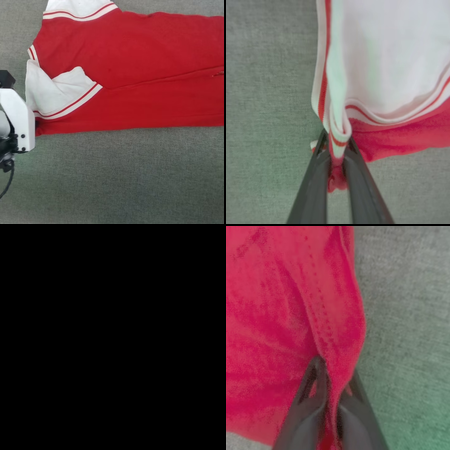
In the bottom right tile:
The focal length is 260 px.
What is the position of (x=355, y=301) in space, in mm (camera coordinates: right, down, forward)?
(6, -12, 85)

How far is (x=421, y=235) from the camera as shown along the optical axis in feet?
0.303

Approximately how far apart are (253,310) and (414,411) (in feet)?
0.225

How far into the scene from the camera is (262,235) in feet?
0.308

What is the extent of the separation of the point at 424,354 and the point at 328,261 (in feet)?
0.153

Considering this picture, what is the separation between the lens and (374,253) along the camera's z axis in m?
0.094

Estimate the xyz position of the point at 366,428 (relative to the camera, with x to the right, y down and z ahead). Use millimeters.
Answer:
(7, 22, 68)

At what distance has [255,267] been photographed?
9.5cm

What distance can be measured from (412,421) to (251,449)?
0.205 feet

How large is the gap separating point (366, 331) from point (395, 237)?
0.115ft

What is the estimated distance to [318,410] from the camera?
0.073m

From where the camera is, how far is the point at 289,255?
0.287 ft

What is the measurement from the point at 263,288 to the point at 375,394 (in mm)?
56

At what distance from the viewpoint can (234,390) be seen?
0.101m

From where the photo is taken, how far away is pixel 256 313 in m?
0.096

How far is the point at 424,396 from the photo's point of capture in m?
0.097

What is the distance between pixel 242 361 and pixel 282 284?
0.108ft

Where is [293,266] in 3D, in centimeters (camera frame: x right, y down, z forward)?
(-1.5, -2.4, 8.8)
